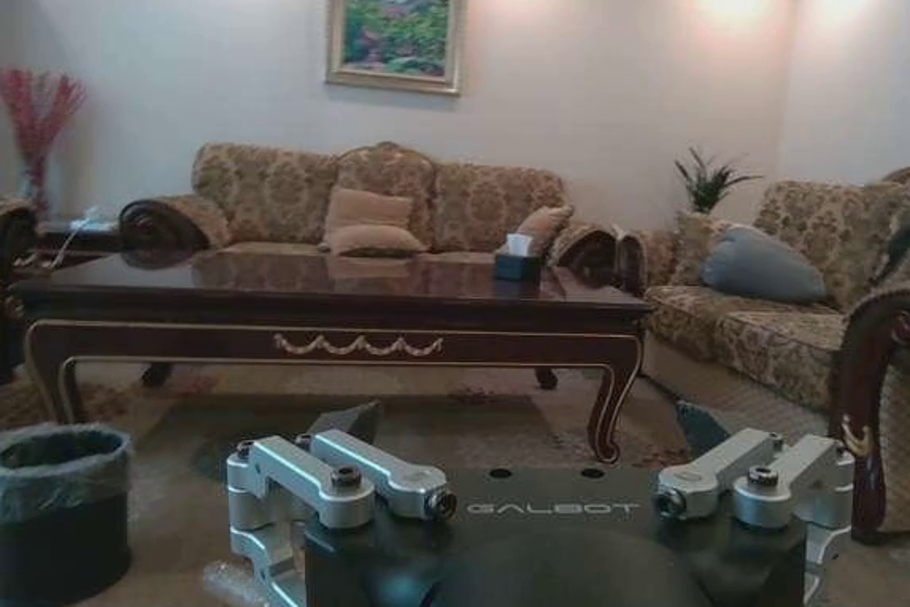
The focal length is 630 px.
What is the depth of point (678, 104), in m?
4.076
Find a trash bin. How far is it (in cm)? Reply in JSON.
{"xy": [62, 514], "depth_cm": 112.4}
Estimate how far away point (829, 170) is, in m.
3.749
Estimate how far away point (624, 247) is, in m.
3.026
